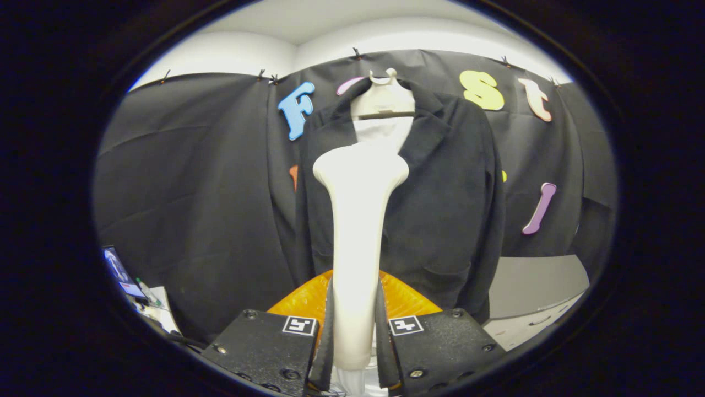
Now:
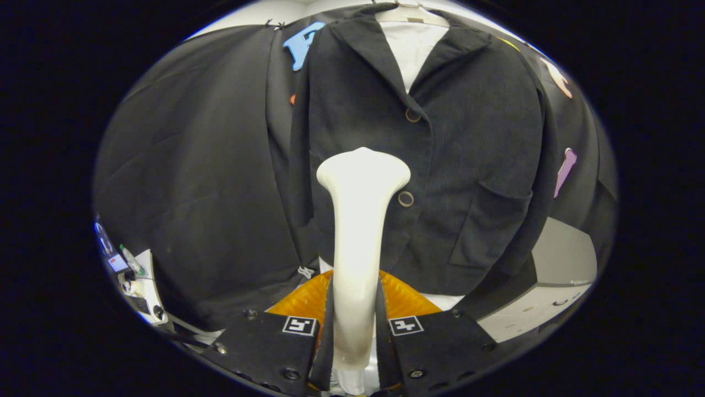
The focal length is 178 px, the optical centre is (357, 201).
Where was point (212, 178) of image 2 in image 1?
[224, 239]
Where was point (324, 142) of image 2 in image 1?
[322, 242]
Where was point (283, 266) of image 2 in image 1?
hidden
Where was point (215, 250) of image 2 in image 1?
[226, 299]
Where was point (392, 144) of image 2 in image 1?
hidden
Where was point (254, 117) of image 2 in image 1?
[258, 186]
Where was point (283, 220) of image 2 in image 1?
[288, 277]
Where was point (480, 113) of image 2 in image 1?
[432, 223]
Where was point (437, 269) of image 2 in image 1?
hidden
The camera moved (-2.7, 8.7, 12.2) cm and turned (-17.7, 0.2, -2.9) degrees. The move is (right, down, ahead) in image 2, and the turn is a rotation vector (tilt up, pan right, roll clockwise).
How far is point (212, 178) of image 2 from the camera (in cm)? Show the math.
Same point in image 1: (224, 239)
Lens distortion: too large to triangulate
Depth by eye ≈ 59.0 cm
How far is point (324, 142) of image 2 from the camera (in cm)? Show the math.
Same point in image 1: (322, 242)
Lens distortion: too large to triangulate
Depth by eye ≈ 26.0 cm
